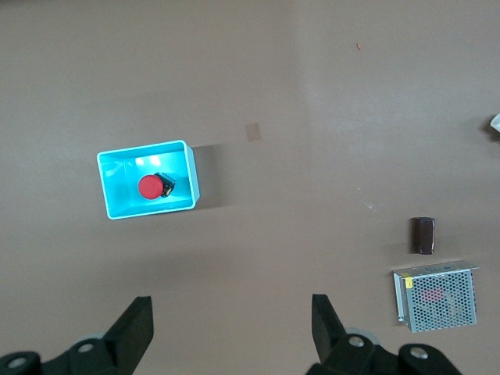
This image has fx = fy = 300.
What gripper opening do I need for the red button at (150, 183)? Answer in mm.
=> ~37 millimeters.
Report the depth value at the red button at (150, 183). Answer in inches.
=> ~18.3 inches.
